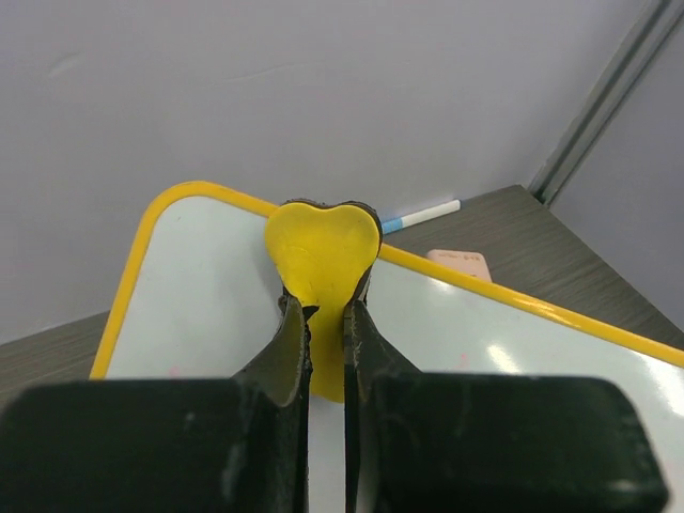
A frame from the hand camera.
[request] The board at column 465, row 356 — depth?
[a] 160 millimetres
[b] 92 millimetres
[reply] a
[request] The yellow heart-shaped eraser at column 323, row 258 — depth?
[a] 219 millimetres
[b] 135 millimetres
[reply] b
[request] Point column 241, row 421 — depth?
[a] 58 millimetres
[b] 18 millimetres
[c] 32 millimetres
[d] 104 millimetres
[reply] c
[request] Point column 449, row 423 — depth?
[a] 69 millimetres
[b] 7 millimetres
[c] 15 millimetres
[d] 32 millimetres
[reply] d
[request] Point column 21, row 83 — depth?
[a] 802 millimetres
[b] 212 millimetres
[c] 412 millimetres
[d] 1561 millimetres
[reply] b
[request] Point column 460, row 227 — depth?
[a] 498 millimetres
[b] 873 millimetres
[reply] a
